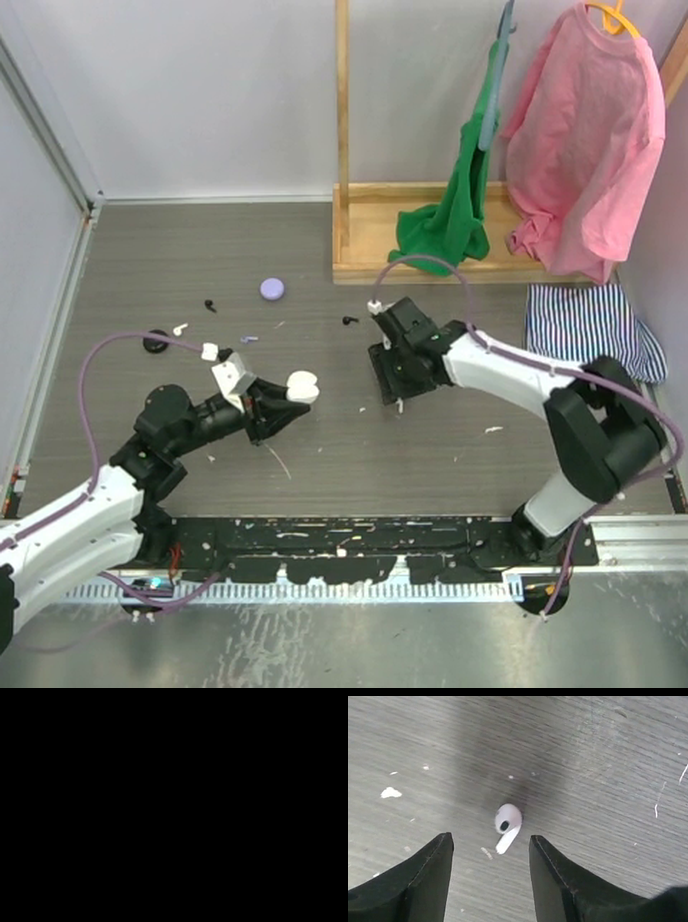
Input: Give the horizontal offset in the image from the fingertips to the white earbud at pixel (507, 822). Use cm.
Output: To be in line with the white earbud at pixel (507, 822), the fingertips should slide 0.9 centimeters right.
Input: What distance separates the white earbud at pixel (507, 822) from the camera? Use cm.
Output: From the viewpoint of this photo, the white earbud at pixel (507, 822) is 17.1 centimeters away.
